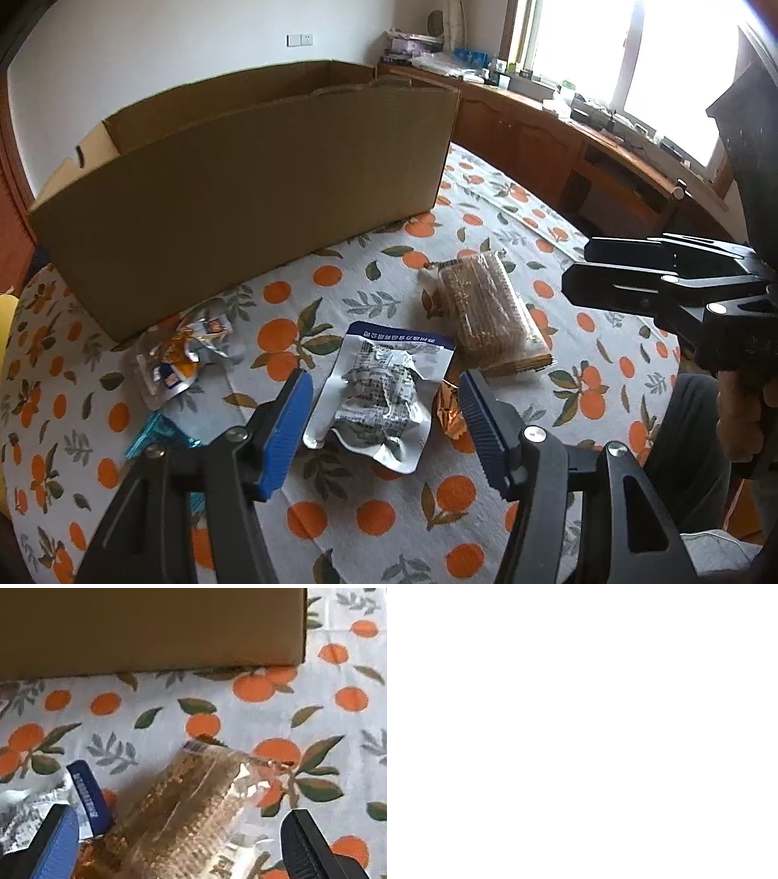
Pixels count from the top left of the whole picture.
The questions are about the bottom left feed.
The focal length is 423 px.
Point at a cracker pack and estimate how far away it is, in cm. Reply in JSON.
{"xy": [191, 834], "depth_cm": 17.4}
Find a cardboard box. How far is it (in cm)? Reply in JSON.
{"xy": [123, 593], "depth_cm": 23.5}
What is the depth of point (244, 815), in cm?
18.8
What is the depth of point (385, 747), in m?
0.214
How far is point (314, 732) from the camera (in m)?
0.231
